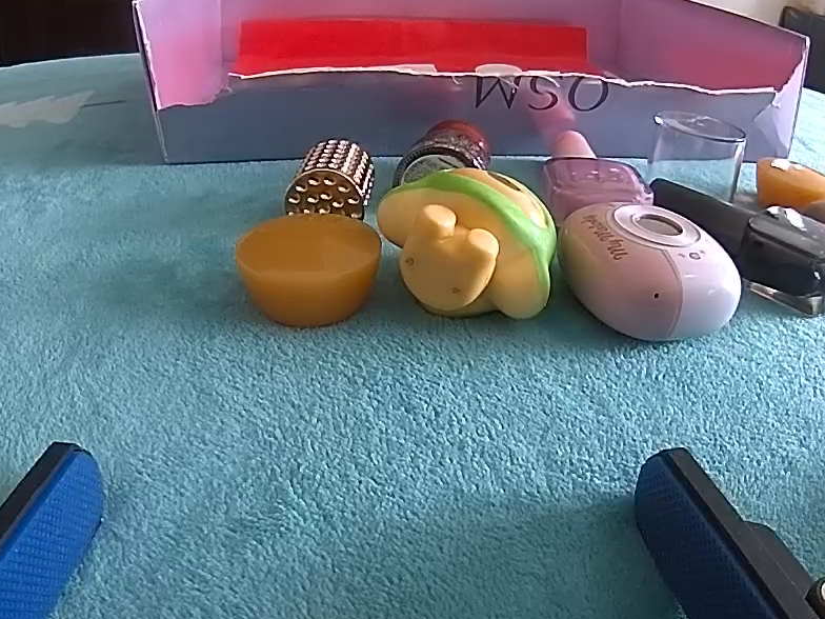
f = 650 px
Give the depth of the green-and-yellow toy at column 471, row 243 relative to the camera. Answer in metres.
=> 0.145
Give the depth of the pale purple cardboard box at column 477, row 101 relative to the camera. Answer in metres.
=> 0.247
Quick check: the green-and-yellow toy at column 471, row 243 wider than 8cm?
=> no
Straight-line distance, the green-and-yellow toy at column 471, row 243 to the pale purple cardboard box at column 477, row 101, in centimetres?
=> 12.0
